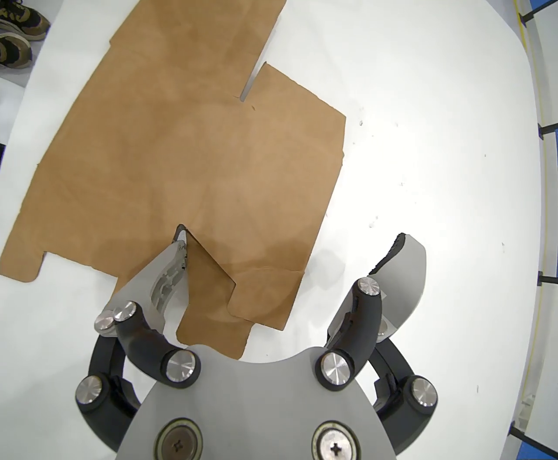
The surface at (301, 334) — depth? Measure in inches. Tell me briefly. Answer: The camera sees the surface at (301, 334) at a depth of 5.9in.
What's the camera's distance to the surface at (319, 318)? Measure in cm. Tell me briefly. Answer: In camera coordinates, the surface at (319, 318) has a depth of 15.5cm.
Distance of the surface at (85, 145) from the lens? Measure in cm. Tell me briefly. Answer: The surface at (85, 145) is at a depth of 11.4cm.
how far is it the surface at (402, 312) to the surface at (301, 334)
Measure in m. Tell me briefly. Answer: Between the surface at (402, 312) and the surface at (301, 334), the distance is 0.094m.
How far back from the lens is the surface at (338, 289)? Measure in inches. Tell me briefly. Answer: Measured from the camera, the surface at (338, 289) is 6.3in away.
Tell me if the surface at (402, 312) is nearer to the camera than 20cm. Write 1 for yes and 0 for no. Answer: 1
